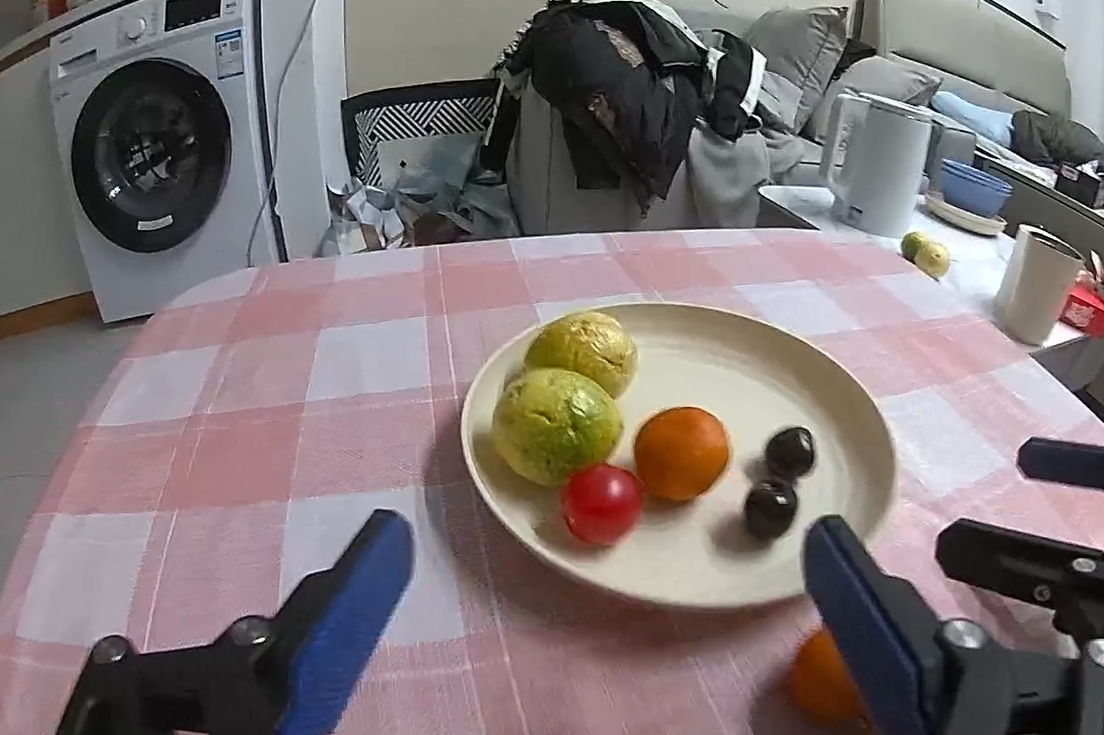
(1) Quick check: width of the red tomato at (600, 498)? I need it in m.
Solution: 0.030
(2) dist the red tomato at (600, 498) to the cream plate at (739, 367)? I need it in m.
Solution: 0.148
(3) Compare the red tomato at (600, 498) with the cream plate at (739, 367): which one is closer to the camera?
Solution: red tomato
